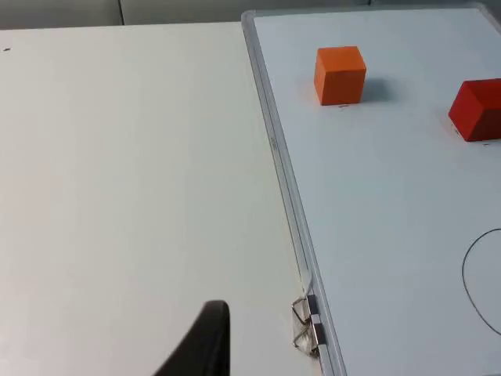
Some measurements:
The estimated depth of the resting cube @ (340,68) from the camera is 56.2 centimetres.
Measured across, the resting cube @ (340,68) comes to 6.2 centimetres.
